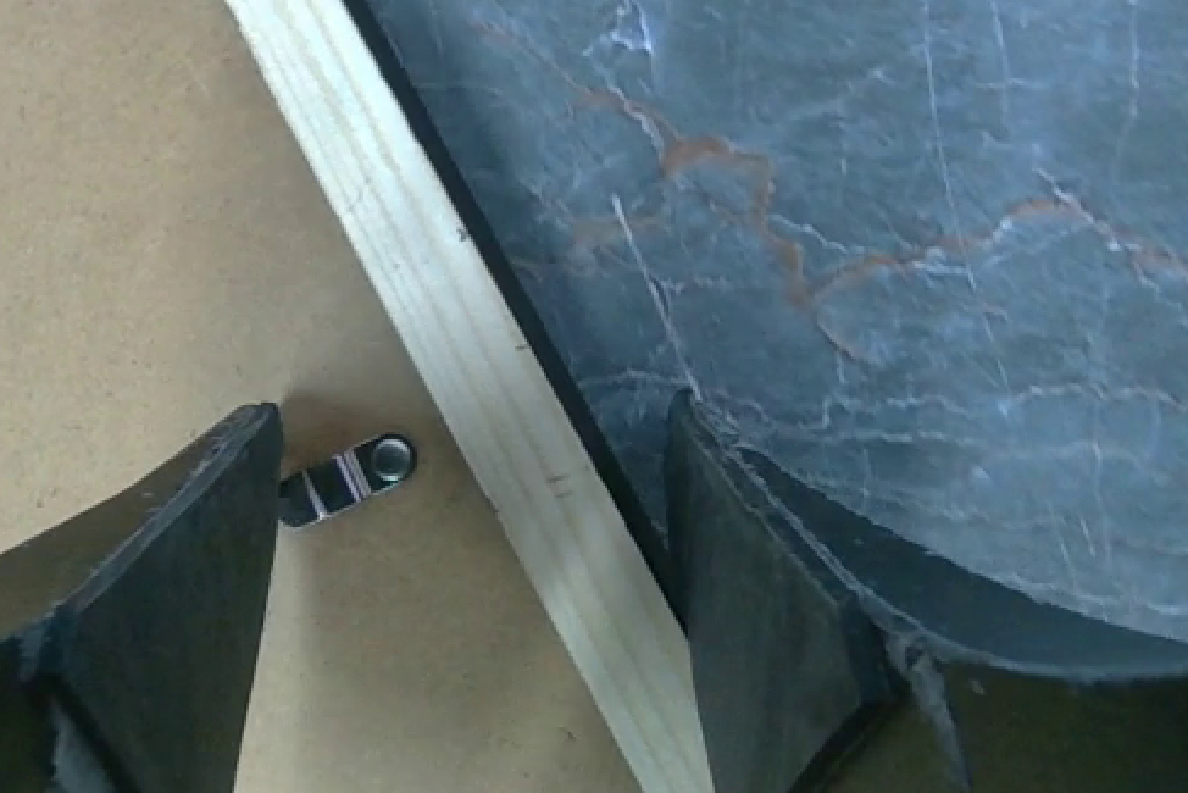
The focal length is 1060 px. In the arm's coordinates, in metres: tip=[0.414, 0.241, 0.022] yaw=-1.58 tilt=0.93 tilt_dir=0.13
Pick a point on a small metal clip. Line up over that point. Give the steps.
Small metal clip: at (347, 477)
Where the gripper would land: (469, 424)
Offset right in the picture ≈ -0.019 m
Offset up in the picture ≈ -0.007 m
Picture right, in the arm's axes = (cos(yaw), sin(yaw)) = (cos(-1.58), sin(-1.58)) = (-0.009, -1.000)
Picture up, in the arm's axes = (-sin(yaw), cos(yaw)) = (1.000, -0.009)
Move = offset right × picture right + offset up × picture up = -0.019 × (-0.009, -1.000) + (-0.007) × (1.000, -0.009) = (-0.007, 0.019) m
New position = tip + move = (0.414, 0.241) + (-0.007, 0.019) = (0.407, 0.260) m
Distance to move = √((-0.007)² + 0.019²) = 0.02025 m
Lined up before moving (within 0.02 m)? 0.02025 ≥ 0.02, so no
